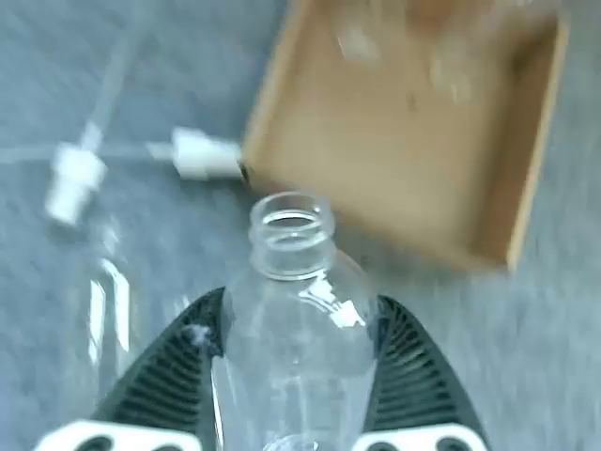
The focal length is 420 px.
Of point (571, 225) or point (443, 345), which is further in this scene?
point (571, 225)

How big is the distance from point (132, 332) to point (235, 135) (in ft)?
0.44

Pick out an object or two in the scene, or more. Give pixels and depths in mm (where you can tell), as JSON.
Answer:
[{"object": "clear bottle", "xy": [292, 349]}, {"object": "cardboard box", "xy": [404, 160], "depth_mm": 276}]

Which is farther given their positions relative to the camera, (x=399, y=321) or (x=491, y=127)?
(x=491, y=127)

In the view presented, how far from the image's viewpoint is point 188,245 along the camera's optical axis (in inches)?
10.08

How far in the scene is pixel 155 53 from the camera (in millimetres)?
282

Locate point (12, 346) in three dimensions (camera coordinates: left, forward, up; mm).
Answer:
(167, 236, -67)

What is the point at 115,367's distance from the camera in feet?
0.78

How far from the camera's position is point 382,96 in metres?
0.28

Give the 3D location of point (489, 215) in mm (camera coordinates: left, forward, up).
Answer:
(-110, 261, 6)

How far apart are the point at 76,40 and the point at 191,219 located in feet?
0.48

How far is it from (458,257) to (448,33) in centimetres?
15.9

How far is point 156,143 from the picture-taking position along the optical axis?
10.59 inches

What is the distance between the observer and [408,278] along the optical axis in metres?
0.26

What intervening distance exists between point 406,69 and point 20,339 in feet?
0.95

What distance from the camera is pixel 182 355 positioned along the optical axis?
0.310 feet

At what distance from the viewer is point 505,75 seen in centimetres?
29.2

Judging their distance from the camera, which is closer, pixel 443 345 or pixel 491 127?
pixel 443 345
